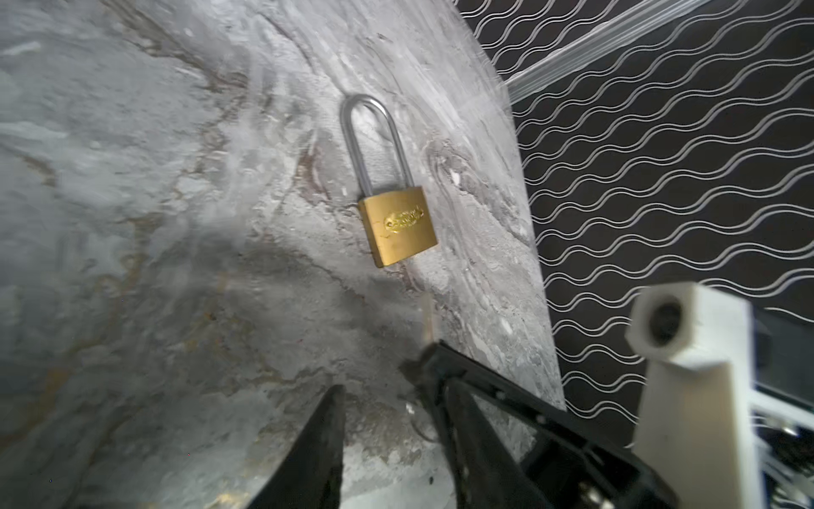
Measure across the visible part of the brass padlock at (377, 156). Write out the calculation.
Real size: about 12.3 cm
Opposite edges: (360, 94), (407, 257)
Size in pixels = sqrt((407 - 360)^2 + (257 - 94)^2) = 170 px
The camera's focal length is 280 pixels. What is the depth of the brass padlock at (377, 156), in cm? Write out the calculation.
Depth = focal length * real size / size in pixels = 280 * 12.3 / 170 = 20.3 cm
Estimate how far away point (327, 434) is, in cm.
7.8
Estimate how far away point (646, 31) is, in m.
0.53
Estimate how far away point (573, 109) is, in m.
0.59
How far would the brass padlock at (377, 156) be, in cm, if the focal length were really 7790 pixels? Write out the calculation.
Depth = focal length * real size / size in pixels = 7790 * 12.3 / 170 = 563.6 cm
